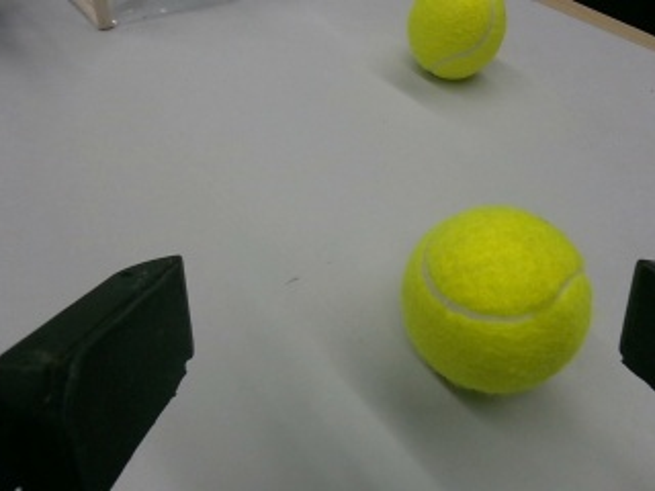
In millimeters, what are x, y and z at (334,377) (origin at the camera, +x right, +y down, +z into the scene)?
(3, 51, 171)

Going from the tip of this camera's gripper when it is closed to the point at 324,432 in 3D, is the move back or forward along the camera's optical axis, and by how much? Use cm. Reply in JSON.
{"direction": "forward", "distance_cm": 4.7}

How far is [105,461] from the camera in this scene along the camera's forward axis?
0.211 ft

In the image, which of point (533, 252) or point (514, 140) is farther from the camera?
point (514, 140)

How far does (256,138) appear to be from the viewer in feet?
0.866

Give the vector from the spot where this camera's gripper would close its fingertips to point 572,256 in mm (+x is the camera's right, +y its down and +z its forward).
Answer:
(58, -3, 22)

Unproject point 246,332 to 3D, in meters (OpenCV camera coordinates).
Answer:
(-0.032, 0.035, 0.184)

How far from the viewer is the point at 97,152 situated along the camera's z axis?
253 mm

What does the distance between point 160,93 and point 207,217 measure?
0.118m

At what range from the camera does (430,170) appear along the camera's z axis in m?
0.249

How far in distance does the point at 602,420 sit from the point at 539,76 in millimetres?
258

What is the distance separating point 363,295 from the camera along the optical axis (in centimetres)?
19.5

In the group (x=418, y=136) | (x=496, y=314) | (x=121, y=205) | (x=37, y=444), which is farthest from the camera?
(x=418, y=136)

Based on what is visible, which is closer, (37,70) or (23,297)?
(23,297)

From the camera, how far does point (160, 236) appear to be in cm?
21.6

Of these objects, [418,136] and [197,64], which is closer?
[418,136]

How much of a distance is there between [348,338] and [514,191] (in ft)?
0.428

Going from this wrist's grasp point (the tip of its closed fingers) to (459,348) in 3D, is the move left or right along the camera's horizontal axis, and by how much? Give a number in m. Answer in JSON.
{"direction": "right", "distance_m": 0.022}

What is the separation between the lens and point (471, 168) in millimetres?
250

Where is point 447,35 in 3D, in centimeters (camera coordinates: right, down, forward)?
(7.6, -13.3, 27.4)

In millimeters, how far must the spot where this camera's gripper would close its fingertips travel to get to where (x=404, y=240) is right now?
106

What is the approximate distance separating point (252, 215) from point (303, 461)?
118 mm

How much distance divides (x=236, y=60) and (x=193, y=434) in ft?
0.838

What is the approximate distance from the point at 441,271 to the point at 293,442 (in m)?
0.079

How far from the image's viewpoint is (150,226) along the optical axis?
0.220 m

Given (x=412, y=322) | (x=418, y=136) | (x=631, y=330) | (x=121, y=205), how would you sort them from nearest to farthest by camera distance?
1. (x=631, y=330)
2. (x=412, y=322)
3. (x=121, y=205)
4. (x=418, y=136)

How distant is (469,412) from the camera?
0.532 feet
